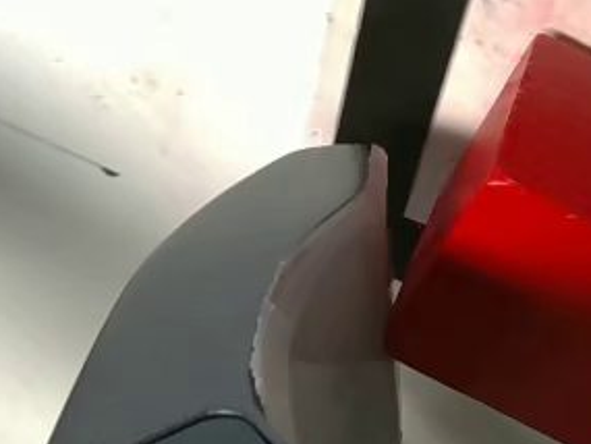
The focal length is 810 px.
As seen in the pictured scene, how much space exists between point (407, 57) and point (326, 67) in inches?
0.66

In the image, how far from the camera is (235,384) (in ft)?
0.257

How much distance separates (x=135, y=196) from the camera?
19.9 centimetres

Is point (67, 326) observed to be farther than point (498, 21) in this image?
Yes

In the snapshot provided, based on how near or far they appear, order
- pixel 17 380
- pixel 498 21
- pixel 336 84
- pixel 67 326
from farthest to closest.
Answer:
pixel 17 380 → pixel 67 326 → pixel 336 84 → pixel 498 21

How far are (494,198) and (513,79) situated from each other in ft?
0.105

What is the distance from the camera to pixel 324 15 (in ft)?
0.485

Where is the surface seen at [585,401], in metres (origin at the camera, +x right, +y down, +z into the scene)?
(0.042, 0.026, 0.113)

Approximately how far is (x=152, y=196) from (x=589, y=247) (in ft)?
0.401

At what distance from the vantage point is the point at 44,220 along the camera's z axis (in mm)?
221

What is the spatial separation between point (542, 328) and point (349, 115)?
66 mm

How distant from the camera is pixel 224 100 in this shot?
0.170m

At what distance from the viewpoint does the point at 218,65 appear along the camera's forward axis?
0.165 metres

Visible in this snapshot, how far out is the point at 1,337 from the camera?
26.7 centimetres

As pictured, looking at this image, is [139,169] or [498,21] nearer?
[498,21]

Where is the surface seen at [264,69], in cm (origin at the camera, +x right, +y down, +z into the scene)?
(-0.6, -3.0, 16.1)

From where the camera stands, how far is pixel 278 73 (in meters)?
0.160

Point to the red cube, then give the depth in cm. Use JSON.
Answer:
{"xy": [585, 239], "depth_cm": 9.7}
